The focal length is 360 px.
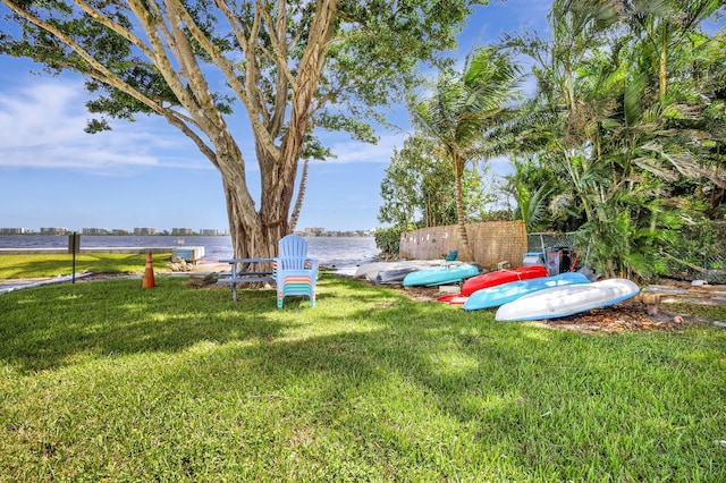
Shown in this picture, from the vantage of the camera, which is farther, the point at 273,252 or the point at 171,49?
the point at 273,252

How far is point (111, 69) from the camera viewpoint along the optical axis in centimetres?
802

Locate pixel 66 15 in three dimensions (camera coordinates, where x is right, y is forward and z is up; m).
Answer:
(-5.60, 6.88, 4.27)

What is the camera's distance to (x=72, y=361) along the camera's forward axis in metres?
3.21

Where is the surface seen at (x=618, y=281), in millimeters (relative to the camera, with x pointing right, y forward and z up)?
(3640, 5184, -573)

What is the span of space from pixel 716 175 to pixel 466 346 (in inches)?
277

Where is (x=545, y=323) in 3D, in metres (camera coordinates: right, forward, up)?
(2.36, 4.72, -1.07)

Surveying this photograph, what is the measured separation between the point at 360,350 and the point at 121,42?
352 inches

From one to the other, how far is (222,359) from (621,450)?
283 cm

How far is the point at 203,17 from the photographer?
8.90 m

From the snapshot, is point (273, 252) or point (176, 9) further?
point (273, 252)

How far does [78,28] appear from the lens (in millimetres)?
6801

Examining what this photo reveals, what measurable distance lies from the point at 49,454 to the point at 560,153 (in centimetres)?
1013

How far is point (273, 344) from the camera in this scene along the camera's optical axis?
365 cm

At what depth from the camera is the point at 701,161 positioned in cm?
744

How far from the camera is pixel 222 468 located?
1.71m

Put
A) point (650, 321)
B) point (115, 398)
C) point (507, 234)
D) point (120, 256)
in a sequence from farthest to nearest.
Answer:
point (120, 256) → point (507, 234) → point (650, 321) → point (115, 398)

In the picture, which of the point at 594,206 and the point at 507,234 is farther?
the point at 507,234

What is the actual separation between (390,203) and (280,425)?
23.4 m

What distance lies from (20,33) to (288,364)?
859 centimetres

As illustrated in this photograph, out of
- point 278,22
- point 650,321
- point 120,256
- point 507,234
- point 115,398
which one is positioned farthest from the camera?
point 120,256

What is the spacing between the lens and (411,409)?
2.20 m

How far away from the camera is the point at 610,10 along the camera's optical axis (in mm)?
6547
